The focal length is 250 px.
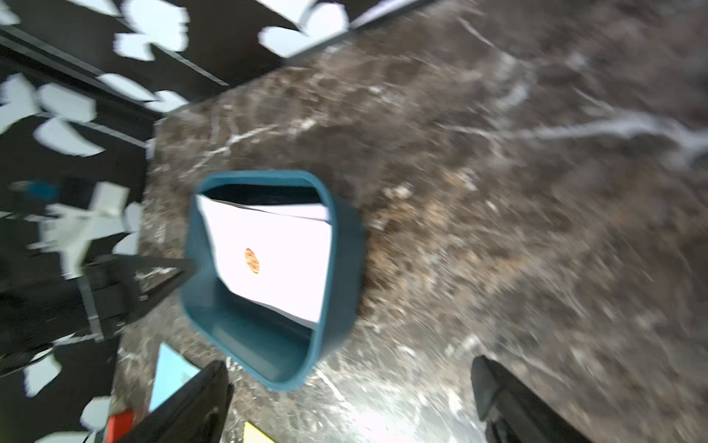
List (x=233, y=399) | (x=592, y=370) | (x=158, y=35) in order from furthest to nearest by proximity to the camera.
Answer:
(x=158, y=35), (x=233, y=399), (x=592, y=370)

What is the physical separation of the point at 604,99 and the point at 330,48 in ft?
0.90

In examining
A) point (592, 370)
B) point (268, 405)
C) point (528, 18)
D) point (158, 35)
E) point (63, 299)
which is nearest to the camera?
point (592, 370)

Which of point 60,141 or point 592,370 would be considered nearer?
point 592,370

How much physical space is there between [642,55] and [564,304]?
6.09 inches

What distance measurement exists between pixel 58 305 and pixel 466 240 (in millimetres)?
355

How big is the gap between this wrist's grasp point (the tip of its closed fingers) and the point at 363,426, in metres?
0.18

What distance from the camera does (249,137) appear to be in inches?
14.96

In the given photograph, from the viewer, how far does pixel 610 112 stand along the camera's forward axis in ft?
0.53

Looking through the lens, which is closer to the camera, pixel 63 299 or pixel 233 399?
pixel 63 299

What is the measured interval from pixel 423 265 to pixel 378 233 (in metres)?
0.05

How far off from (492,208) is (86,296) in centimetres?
35.8

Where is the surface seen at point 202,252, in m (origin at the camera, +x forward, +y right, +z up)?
(0.319, -0.190, -0.030)

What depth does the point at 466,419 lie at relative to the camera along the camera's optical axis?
18.4cm

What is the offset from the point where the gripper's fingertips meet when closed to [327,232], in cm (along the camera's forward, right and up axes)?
(11.5, -2.0, 4.7)

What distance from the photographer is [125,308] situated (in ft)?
0.80

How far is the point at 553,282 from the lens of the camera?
166 mm

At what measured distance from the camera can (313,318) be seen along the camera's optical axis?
24.6cm

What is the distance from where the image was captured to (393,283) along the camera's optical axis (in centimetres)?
22.7

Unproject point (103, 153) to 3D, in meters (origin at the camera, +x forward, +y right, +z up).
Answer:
(0.567, -0.565, 0.158)

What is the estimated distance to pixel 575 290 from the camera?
16.0 cm

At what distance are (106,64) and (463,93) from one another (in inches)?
25.02

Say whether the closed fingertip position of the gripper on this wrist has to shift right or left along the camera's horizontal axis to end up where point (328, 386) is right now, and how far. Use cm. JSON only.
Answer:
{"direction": "left", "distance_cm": 2.3}

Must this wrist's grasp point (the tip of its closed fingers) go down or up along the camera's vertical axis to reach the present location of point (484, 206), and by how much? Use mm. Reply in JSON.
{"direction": "up", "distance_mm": 66}

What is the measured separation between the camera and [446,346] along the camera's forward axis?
0.20 metres

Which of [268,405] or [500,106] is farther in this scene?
[268,405]

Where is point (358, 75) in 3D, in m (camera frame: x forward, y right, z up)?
(0.278, 0.010, 0.158)
